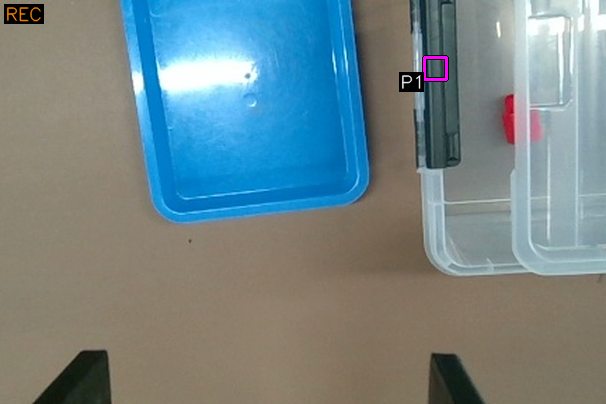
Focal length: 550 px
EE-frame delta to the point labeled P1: Right: 127 mm, up: 133 mm and forward: 330 mm
